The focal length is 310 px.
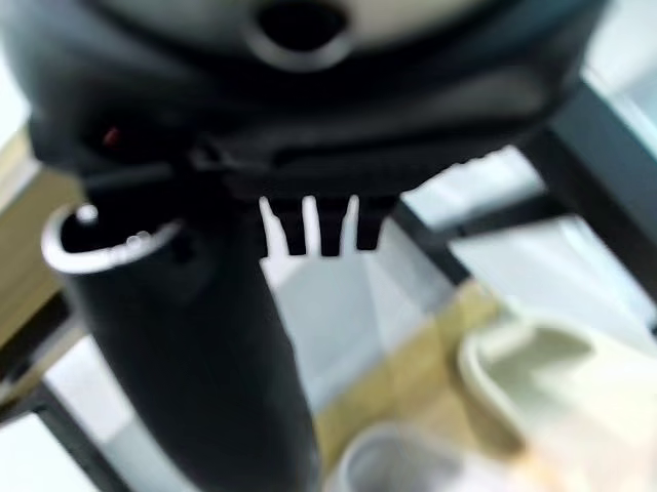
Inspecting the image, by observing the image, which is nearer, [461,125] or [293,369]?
[461,125]

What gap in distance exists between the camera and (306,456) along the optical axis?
99 millimetres

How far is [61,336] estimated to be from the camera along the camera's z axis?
0.25m

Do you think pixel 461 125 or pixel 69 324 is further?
pixel 69 324

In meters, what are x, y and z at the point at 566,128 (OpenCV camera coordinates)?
(0.101, -0.054, 0.131)

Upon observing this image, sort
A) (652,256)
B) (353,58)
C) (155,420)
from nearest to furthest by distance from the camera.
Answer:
(353,58), (155,420), (652,256)

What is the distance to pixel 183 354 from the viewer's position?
0.06m

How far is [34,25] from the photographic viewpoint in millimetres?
36

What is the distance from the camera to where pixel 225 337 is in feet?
0.22

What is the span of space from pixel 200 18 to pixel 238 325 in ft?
0.18

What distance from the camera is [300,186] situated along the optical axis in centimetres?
6.5

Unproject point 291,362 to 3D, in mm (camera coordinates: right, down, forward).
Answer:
(-10, 30, 87)

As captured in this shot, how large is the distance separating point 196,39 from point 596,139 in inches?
6.26

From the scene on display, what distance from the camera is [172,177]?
5.6 cm

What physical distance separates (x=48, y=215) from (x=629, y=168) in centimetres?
29.6

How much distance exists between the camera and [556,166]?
14.1 centimetres

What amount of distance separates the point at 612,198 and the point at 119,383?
7.28 inches

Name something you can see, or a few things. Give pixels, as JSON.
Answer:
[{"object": "cream slipper", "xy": [544, 380]}]
